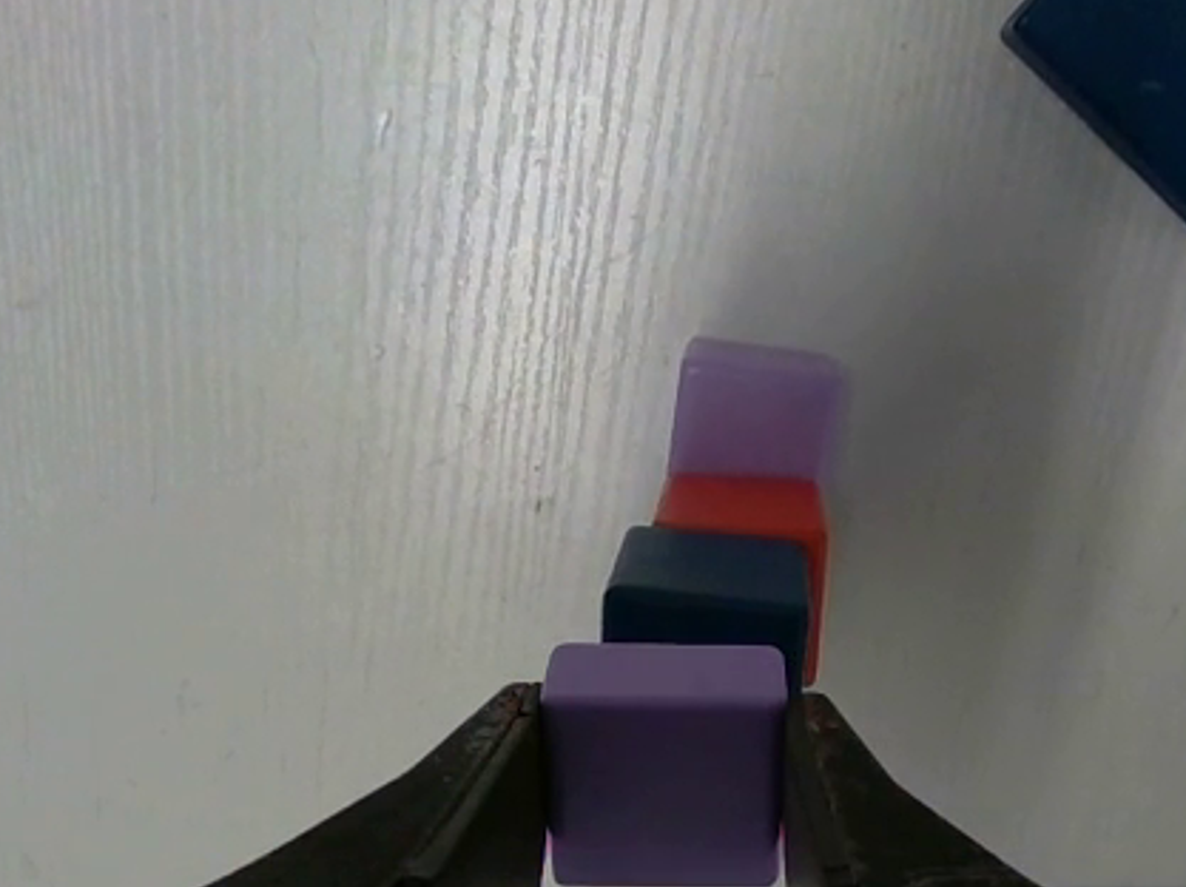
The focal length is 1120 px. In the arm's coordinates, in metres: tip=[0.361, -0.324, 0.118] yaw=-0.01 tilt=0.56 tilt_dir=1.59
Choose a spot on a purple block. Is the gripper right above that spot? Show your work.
Purple block: pixel (661, 734)
Where the gripper would land: (666, 716)
Error right in the image ≈ 0.000 m
Error up in the image ≈ 0.003 m
Image right, in the arm's axes = (cos(yaw), sin(yaw)) = (cos(-0.01), sin(-0.01)) = (1.000, -0.010)
Image up, in the arm's axes = (-sin(yaw), cos(yaw)) = (0.010, 1.000)
Move = error right * image right + error up * image up = 0.000 * (1.000, -0.010) + 0.003 * (0.010, 1.000) = (0.000, 0.003) m
New position = tip + move = (0.361, -0.324) + (0.000, 0.003) = (0.361, -0.321) m
Length of the move = sqrt(0.000^2 + 0.003^2) = 0.003 m
Lined up (within 0.02 m)? 0.003 < 0.02, so yes
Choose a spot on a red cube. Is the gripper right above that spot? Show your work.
Red cube: pixel (749, 507)
Where the gripper would land: (666, 716)
Error right in the image ≈ 0.011 m
Error up in the image ≈ 0.015 m
Image right, in the arm's axes = (cos(yaw), sin(yaw)) = (cos(-0.01), sin(-0.01)) = (1.000, -0.010)
Image up, in the arm's axes = (-sin(yaw), cos(yaw)) = (0.010, 1.000)
Move = error right * image right + error up * image up = 0.011 * (1.000, -0.010) + 0.015 * (0.010, 1.000) = (0.011, 0.015) m
New position = tip + move = (0.361, -0.324) + (0.011, 0.015) = (0.372, -0.309) m
Length of the move = sqrt(0.011^2 + 0.015^2) = 0.019 m
Lined up (within 0.02 m)? 0.019 < 0.02, so yes
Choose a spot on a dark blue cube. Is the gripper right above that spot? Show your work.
Dark blue cube: pixel (1130, 27)
Where the gripper would land: (666, 716)
Error right in the image ≈ 0.079 m
Error up in the image ≈ 0.096 m
Image right, in the arm's axes = (cos(yaw), sin(yaw)) = (cos(-0.01), sin(-0.01)) = (1.000, -0.010)
Image up, in the arm's axes = (-sin(yaw), cos(yaw)) = (0.010, 1.000)
Move = error right * image right + error up * image up = 0.079 * (1.000, -0.010) + 0.096 * (0.010, 1.000) = (0.080, 0.095) m
New position = tip + move = (0.361, -0.324) + (0.080, 0.095) = (0.441, -0.229) m
Length of the move = sqrt(0.080^2 + 0.095^2) = 0.124 m
Lined up (within 0.02 m)? 0.124 >= 0.02, so no
